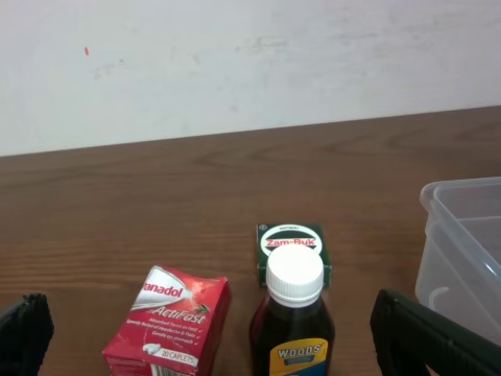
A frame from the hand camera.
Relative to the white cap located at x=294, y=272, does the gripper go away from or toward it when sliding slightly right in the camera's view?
toward
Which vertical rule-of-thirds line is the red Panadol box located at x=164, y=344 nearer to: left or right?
left
